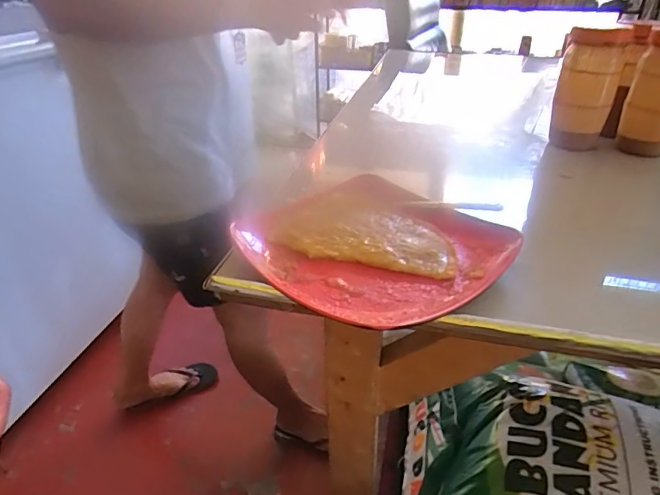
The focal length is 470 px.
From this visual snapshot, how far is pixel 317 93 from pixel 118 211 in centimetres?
193.4

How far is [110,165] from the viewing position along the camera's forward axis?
28.22 inches

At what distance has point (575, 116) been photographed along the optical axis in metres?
0.640

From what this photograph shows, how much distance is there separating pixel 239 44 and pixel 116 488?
5.786ft

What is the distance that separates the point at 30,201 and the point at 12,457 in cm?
62.4

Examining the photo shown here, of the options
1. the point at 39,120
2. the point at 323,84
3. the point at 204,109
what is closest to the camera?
the point at 204,109

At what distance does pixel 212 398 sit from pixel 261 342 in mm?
478

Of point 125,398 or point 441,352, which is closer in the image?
point 441,352

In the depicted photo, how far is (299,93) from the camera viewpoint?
8.586 ft

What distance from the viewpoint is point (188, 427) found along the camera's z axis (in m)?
1.243

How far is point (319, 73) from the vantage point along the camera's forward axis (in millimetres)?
2376

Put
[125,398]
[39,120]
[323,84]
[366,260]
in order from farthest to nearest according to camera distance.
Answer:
[323,84], [125,398], [39,120], [366,260]

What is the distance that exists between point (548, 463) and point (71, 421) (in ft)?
3.740

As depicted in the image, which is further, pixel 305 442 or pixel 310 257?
pixel 305 442

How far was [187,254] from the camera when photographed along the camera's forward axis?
796mm

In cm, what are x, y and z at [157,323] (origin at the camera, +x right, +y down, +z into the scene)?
(-45.1, 19.9, 122.6)

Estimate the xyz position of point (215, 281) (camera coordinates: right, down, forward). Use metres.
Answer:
(-0.095, 0.028, 0.386)

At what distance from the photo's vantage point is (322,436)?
113.1 centimetres

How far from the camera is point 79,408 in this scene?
1.224 metres

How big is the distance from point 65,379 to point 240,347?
59.4cm

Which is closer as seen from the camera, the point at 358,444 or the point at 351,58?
the point at 358,444

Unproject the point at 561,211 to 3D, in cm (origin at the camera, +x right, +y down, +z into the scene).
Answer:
(37.8, -5.9, 76.6)

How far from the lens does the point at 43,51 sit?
3.467 ft
